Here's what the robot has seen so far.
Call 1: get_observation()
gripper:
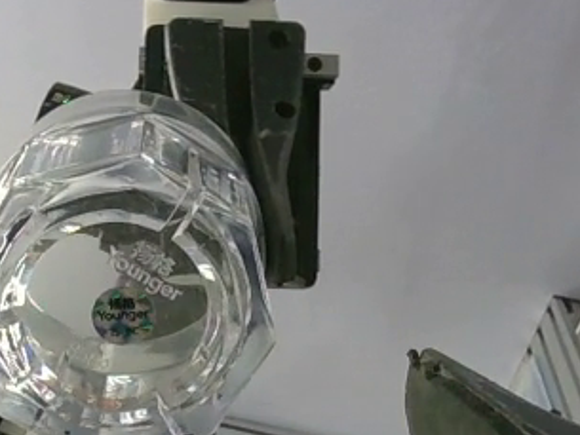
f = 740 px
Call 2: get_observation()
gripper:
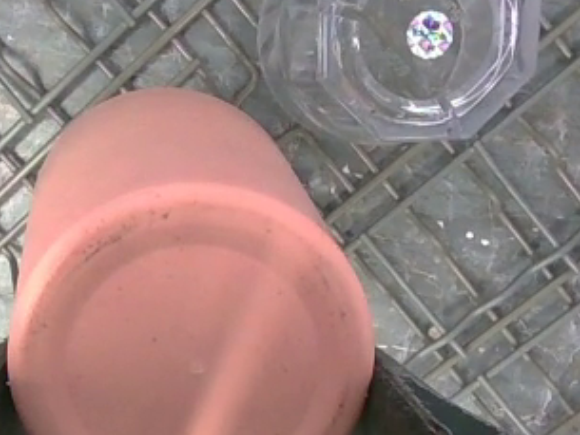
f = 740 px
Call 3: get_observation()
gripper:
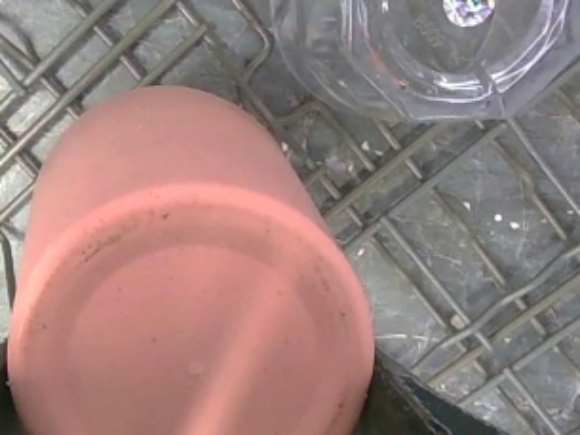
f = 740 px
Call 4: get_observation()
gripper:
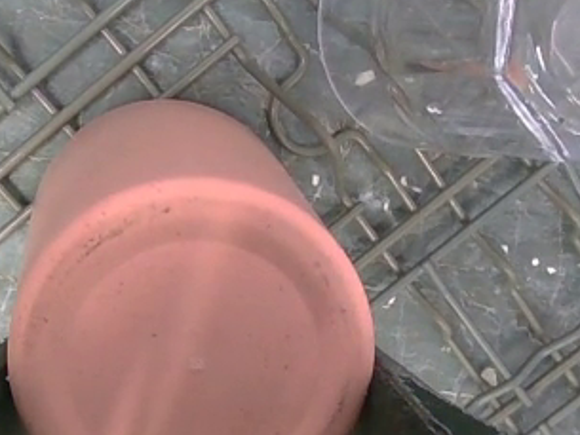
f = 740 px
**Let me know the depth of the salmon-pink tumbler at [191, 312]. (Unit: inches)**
4.5

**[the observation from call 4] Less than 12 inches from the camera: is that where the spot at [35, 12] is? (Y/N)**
Y

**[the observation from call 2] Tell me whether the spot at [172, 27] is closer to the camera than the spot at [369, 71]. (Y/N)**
N

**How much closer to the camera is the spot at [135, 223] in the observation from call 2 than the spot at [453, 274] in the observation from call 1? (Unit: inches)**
29.4

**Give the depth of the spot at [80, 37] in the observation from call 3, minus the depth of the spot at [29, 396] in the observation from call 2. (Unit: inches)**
6.7

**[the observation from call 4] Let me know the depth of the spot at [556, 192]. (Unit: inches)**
11.0

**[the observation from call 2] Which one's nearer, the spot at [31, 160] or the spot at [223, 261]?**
spot at [223, 261]

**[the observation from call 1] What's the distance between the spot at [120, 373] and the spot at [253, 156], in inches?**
4.5

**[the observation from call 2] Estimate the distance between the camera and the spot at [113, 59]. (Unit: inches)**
12.2

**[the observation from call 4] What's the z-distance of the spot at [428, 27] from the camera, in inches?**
7.3

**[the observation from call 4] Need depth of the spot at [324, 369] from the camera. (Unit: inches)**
4.8

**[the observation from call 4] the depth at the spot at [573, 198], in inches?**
11.1

